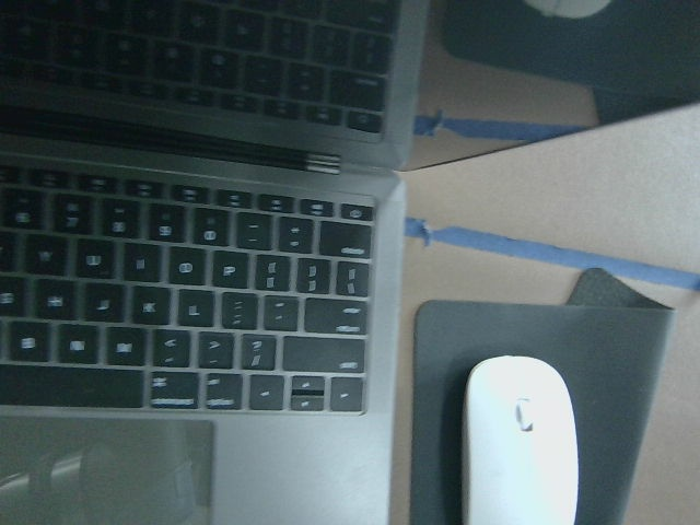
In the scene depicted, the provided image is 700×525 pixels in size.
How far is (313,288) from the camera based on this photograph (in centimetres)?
24.9

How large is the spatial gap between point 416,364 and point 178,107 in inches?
6.71

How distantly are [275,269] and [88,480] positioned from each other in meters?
0.13

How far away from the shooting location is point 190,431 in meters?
0.24

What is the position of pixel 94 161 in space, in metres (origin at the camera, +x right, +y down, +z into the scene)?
(-0.115, -0.047, 0.229)

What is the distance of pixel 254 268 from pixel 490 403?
0.14 metres

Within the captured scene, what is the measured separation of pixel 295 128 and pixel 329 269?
7.1 centimetres

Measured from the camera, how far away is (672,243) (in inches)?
11.75

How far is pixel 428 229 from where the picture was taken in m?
0.27

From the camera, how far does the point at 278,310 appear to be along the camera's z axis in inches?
9.69

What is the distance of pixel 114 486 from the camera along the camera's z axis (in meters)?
0.23

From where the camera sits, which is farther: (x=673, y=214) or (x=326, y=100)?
(x=673, y=214)

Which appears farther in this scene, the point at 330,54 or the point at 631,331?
the point at 631,331

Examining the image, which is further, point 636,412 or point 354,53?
point 636,412

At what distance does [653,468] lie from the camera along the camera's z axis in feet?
0.97

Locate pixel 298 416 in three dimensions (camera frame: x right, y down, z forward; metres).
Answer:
(-0.026, 0.074, 0.249)

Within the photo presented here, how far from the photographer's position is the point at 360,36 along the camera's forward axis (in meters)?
0.25

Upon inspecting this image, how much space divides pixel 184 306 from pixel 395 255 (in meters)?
0.10

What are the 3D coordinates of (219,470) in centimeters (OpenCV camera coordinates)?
(-6.2, 9.8, 24.1)

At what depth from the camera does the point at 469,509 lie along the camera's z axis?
0.26 meters

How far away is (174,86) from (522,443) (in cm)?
24.9
